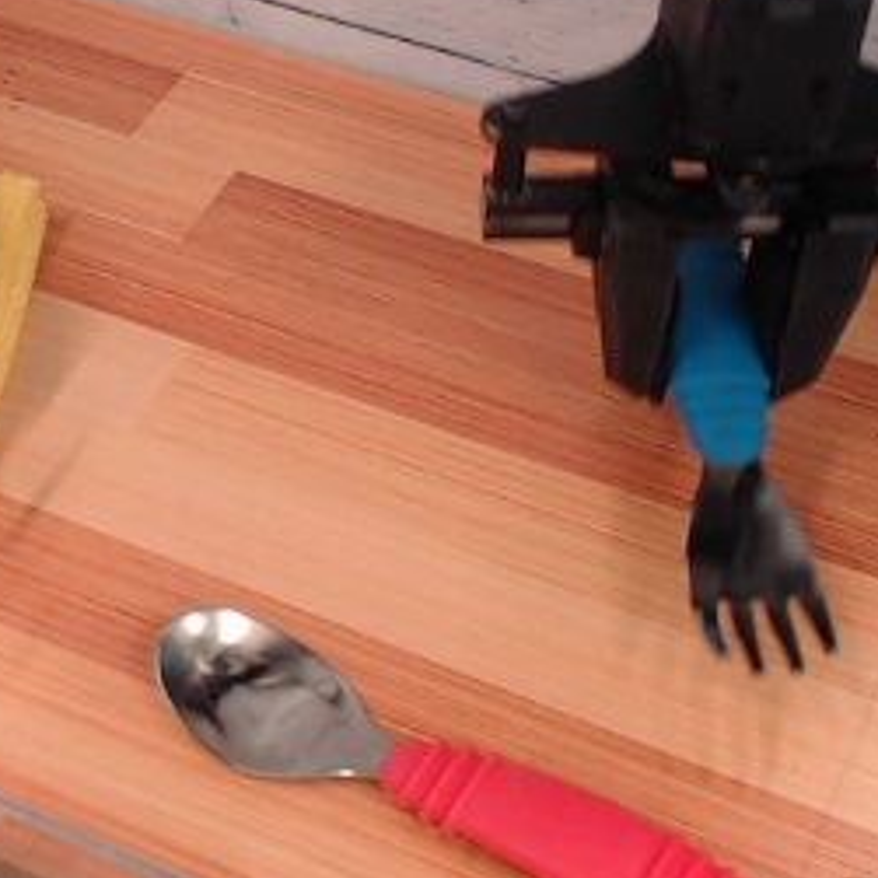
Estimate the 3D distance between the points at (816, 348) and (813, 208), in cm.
3.3
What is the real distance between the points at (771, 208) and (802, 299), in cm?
2.0
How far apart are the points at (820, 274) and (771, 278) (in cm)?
3.3
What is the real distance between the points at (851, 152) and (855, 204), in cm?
1.4
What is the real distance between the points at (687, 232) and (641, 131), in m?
0.024
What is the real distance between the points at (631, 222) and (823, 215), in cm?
3.9
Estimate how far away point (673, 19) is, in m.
0.420
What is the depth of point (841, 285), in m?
0.423
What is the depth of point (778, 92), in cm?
39.4
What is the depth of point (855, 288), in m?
0.424
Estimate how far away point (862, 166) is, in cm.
41.7
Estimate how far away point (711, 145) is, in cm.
40.2
